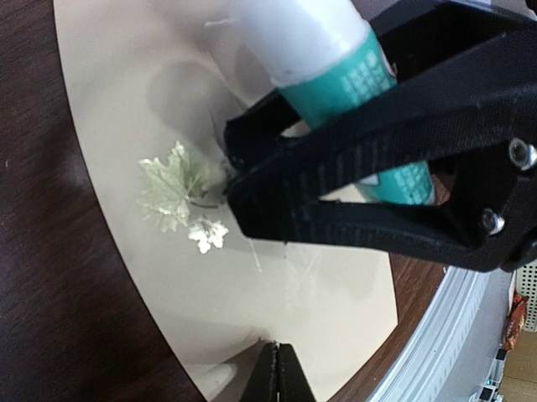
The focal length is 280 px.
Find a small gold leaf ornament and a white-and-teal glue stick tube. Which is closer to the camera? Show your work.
Small gold leaf ornament: at (178, 186), depth ≈ 7.7 cm
White-and-teal glue stick tube: at (320, 52), depth ≈ 4.2 cm
Compare the depths: 4.2 < 7.7
Closer to the camera: white-and-teal glue stick tube
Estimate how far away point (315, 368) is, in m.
0.11
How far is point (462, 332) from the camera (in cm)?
23.8
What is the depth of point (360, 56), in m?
0.04
